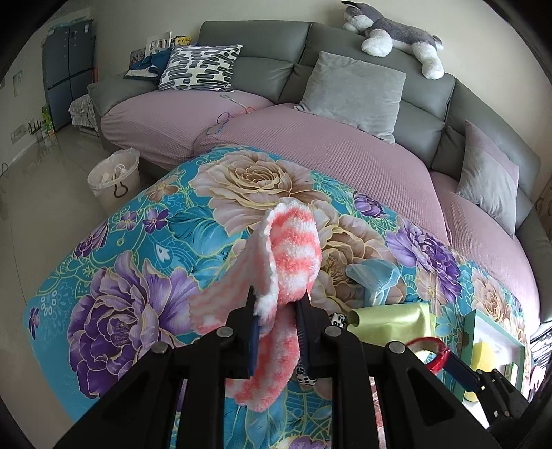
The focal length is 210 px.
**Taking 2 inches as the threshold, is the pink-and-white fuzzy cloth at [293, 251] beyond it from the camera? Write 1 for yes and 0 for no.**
1

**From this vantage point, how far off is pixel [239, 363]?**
About 2.6 inches

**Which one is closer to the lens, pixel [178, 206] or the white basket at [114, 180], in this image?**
Pixel [178, 206]

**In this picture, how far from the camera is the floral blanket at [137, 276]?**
About 8.8 inches

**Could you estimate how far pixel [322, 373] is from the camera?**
About 2.6 inches

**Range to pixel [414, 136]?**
About 27.6 inches

